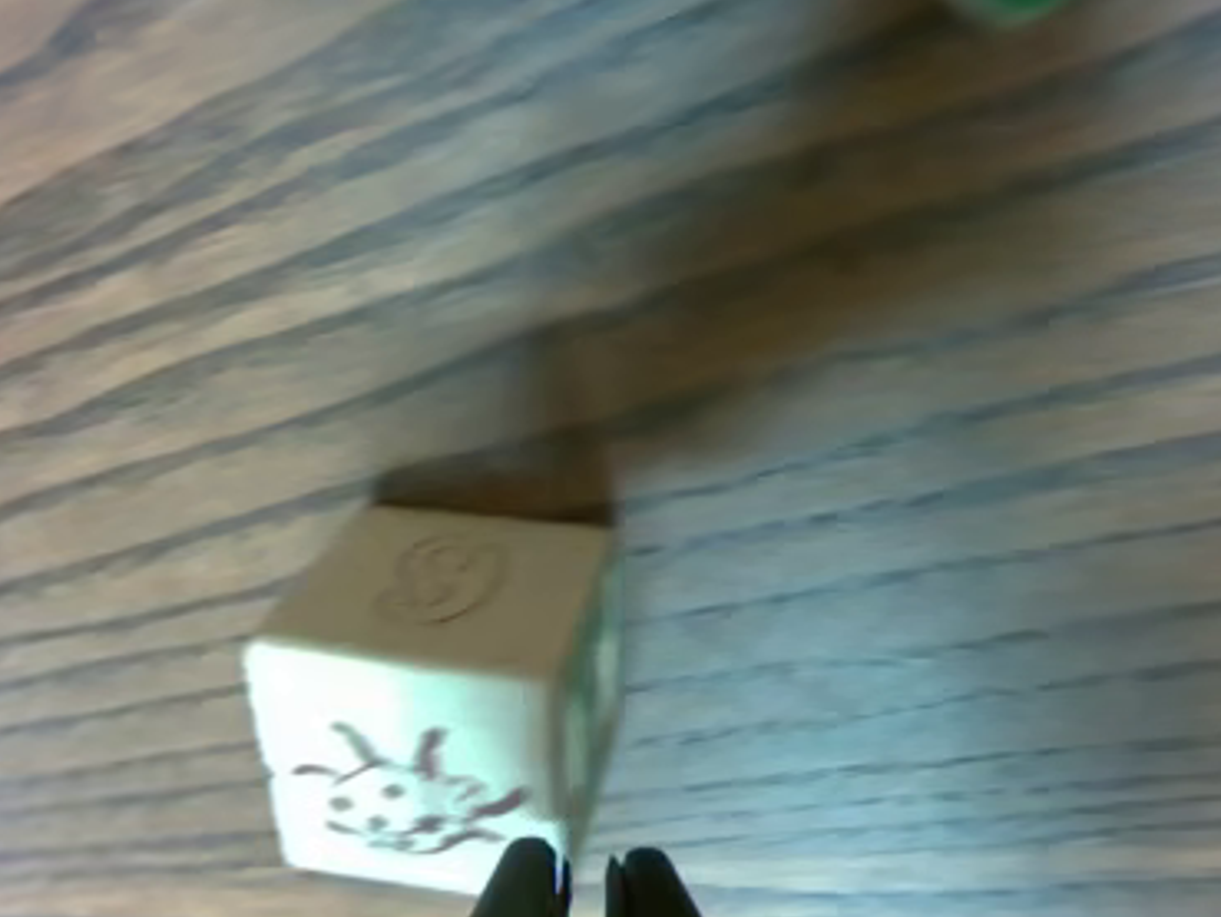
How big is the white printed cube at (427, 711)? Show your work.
Actual span ≈ 4.0 cm
Edge pixels: (410, 883), (447, 514)
Apparent span = √((447 − 410)² + (883 − 514)²) = 371 px
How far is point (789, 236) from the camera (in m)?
0.10
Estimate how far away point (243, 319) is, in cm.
11.9
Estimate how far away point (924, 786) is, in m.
0.13
